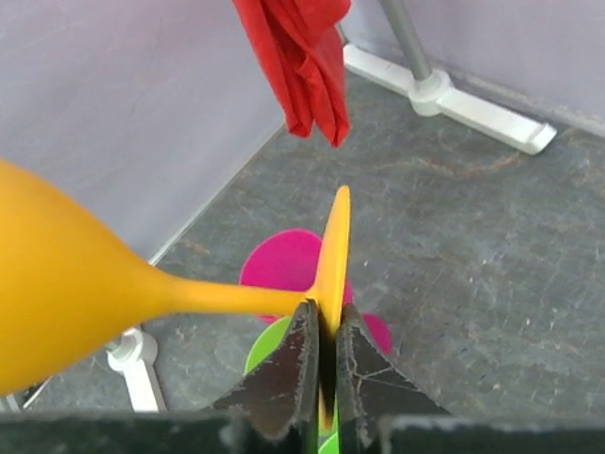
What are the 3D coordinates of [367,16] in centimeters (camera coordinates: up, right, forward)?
(30.0, 9.4, 75.3)

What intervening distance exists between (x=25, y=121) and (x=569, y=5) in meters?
0.614

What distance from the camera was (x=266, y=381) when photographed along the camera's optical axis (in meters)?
0.089

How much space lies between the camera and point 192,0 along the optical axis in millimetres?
718

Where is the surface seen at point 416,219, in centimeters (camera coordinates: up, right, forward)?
(0.9, 13.2, 59.5)

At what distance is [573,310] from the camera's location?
0.458 metres

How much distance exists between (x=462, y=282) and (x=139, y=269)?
0.421 m

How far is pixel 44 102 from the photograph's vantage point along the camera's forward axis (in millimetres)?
660

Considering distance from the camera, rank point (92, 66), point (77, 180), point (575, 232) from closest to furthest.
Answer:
point (575, 232)
point (92, 66)
point (77, 180)

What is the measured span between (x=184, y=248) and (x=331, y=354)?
2.188ft

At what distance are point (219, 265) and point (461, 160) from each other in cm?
33.8

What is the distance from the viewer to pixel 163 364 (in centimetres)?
64.4

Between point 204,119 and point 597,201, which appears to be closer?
point 597,201

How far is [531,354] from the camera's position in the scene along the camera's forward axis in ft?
1.486

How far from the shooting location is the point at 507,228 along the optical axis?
535 millimetres

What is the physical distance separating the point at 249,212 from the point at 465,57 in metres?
0.345

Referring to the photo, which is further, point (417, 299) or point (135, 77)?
point (135, 77)

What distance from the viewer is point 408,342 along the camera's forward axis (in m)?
0.515

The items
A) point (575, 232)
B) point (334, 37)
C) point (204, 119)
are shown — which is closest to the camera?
point (334, 37)

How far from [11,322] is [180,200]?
0.680 m

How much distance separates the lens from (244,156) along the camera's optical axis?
2.689 feet

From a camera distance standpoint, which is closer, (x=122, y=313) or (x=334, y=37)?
(x=122, y=313)

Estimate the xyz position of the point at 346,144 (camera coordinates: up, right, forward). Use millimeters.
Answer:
(112, 61, 717)
